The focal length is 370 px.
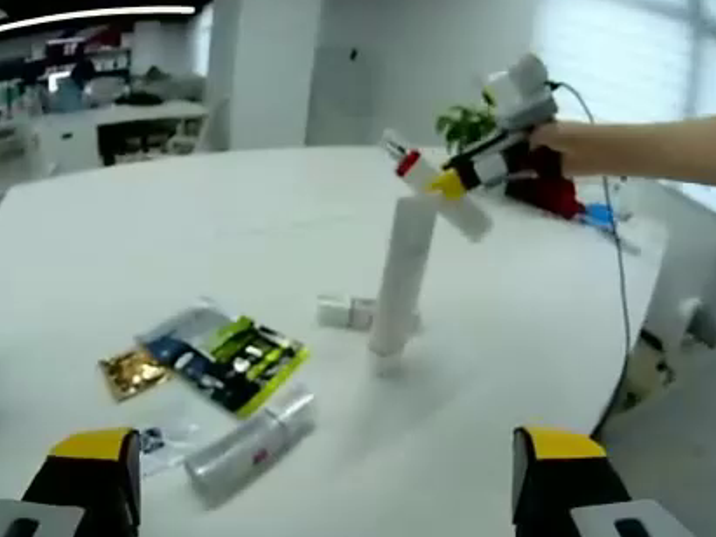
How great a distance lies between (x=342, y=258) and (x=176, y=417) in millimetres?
366

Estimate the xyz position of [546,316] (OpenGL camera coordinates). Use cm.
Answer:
(29.2, -7.4, -52.0)

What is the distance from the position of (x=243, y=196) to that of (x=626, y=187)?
1.589 meters

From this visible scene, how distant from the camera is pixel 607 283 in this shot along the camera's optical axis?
2.197 ft

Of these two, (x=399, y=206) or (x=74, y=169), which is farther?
(x=74, y=169)

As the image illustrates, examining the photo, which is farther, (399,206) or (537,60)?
(537,60)

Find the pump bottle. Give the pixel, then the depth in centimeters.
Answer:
[434, 197], 30.6 centimeters

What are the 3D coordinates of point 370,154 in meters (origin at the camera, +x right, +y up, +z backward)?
(0.049, 0.425, -1.342)

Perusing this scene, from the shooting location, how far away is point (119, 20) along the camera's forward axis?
3880 mm

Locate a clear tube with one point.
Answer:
(248, 445)

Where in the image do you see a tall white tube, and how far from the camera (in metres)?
(399, 276), 0.316 metres

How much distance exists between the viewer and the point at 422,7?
101.70 inches

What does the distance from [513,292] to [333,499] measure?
0.448 meters

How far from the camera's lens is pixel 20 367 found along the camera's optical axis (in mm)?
263

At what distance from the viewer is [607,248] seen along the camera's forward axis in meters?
0.877

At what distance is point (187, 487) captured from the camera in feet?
0.738

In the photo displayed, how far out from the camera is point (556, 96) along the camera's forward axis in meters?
2.074

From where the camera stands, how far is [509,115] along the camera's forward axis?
0.343 metres

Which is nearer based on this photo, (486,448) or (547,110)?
(486,448)

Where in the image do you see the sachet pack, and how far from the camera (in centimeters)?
(218, 358), 35.0 centimeters

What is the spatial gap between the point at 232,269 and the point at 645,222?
175.6 centimetres

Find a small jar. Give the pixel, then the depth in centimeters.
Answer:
[344, 312], 42.7 centimeters
